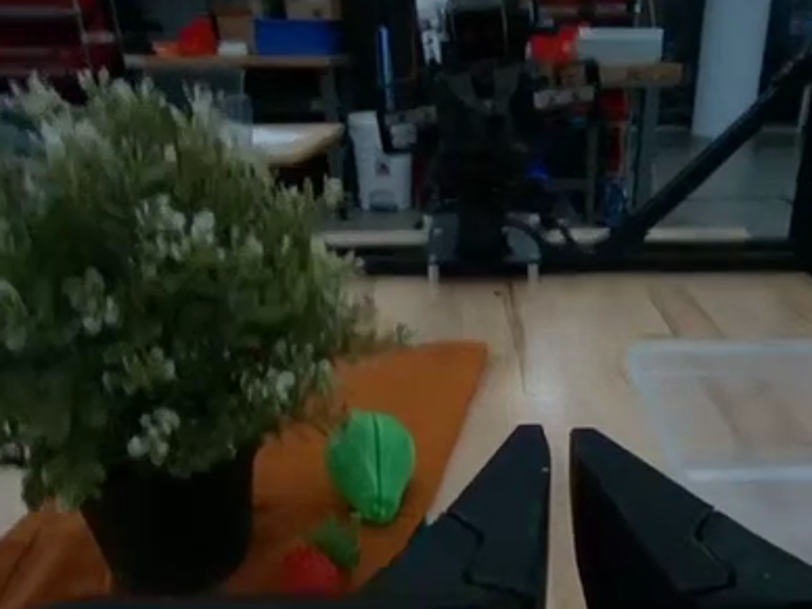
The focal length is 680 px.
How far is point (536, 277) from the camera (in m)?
0.742
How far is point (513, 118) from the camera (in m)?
0.544
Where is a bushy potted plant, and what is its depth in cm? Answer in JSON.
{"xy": [124, 317], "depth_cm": 22.0}
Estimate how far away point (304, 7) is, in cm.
356.9
